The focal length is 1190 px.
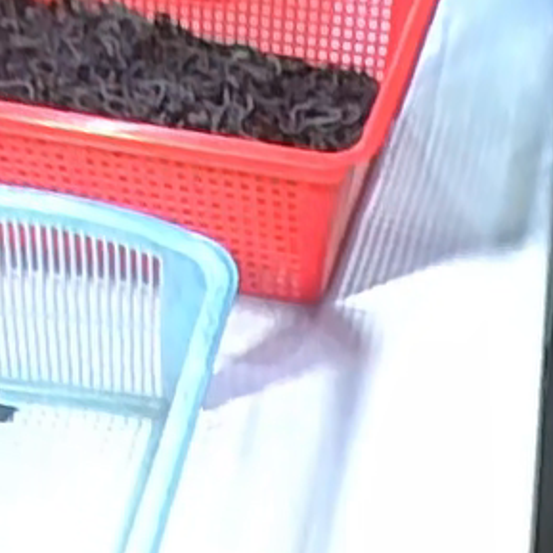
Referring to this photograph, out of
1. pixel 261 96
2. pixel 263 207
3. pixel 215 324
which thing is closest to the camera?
pixel 215 324

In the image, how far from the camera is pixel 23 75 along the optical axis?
0.84 meters

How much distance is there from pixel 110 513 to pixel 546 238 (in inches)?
13.17

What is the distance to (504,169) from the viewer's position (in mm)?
825

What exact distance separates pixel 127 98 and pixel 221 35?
12.2 cm

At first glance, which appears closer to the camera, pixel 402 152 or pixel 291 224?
pixel 291 224

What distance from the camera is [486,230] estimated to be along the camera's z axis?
0.78 m

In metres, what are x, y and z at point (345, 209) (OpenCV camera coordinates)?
(0.037, -0.035, 0.641)

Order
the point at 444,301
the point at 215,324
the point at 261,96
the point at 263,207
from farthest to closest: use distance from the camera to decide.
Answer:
the point at 261,96, the point at 444,301, the point at 263,207, the point at 215,324

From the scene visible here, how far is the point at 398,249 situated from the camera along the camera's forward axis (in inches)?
30.12

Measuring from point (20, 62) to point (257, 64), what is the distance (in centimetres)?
16.7

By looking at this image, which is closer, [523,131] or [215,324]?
[215,324]

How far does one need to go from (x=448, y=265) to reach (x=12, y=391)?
27.9cm

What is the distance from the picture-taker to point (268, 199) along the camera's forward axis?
2.124ft

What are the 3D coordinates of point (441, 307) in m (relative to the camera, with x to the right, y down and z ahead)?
(0.104, 0.019, 0.750)

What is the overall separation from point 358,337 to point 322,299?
0.04 metres

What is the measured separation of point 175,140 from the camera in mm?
622

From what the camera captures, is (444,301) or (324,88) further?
(324,88)

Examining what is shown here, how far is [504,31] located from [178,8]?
250mm

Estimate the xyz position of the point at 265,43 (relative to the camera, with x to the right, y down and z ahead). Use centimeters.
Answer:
(-0.8, -17.3, 91.3)

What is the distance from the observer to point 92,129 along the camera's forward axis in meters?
0.64

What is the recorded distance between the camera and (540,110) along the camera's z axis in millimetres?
873

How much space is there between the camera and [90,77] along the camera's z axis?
84.4 centimetres
